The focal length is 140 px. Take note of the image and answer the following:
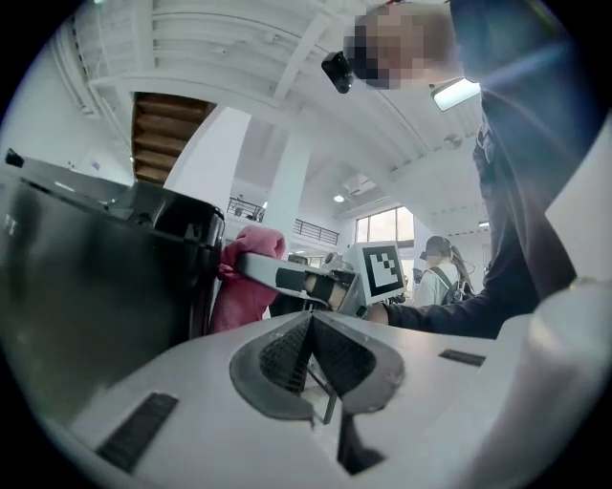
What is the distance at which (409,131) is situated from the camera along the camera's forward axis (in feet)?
4.189

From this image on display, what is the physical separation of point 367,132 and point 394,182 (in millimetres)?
881

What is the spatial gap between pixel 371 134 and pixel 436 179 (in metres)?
1.371

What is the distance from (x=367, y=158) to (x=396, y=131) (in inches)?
19.79

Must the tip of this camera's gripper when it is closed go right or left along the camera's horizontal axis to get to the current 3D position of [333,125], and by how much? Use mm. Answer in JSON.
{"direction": "right", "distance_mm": 276}

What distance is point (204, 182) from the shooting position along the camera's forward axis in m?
1.474

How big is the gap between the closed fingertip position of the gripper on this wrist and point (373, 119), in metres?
2.041

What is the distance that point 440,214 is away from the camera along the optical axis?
267.7 centimetres

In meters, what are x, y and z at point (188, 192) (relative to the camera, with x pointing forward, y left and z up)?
(1.148, 1.185, 0.480)

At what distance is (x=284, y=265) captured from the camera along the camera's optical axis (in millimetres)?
146

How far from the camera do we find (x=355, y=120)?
139.7 centimetres

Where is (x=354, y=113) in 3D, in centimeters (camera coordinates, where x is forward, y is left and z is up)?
(130.0, -52.0, 147.3)

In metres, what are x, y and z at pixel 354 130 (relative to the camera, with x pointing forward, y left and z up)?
(1.504, -0.565, 1.385)

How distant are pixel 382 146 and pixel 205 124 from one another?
209.1cm

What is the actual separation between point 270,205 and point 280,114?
116.8 cm

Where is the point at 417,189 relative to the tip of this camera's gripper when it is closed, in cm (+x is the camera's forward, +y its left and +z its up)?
(206.1, -194.4, 98.2)

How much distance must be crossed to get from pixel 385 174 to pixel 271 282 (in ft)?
7.559

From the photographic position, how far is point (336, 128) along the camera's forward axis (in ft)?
4.715

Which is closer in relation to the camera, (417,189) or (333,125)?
(333,125)

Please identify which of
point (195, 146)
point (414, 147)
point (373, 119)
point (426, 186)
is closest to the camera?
point (195, 146)

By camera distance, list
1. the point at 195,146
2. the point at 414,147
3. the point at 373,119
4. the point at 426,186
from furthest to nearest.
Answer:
1. the point at 426,186
2. the point at 414,147
3. the point at 373,119
4. the point at 195,146

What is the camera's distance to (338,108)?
128.9cm

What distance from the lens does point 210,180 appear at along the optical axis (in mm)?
1693

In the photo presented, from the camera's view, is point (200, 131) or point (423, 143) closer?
point (200, 131)

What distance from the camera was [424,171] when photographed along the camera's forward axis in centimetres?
156.9
